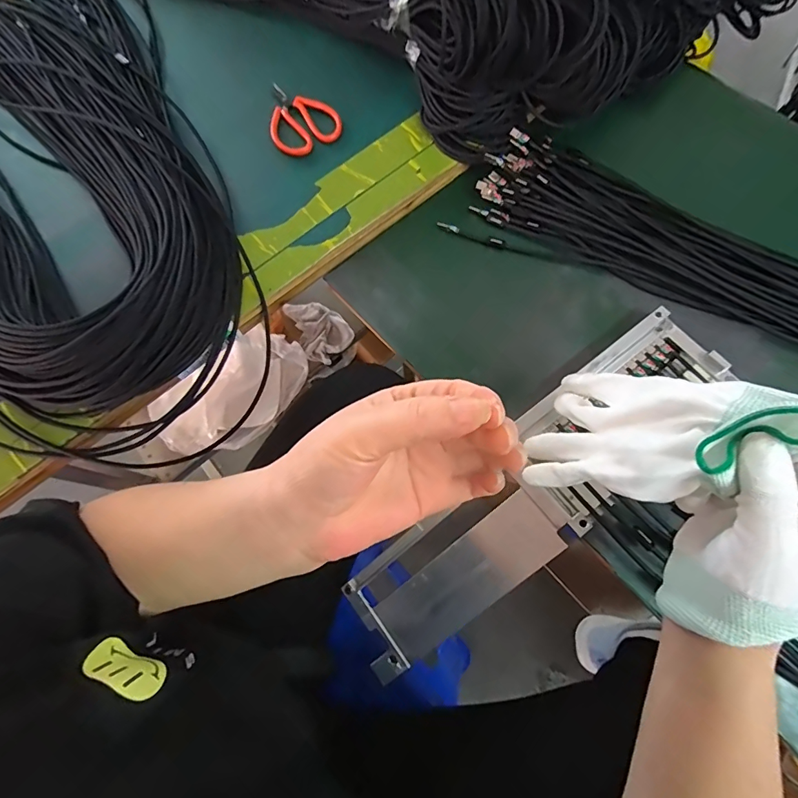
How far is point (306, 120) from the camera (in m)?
0.484
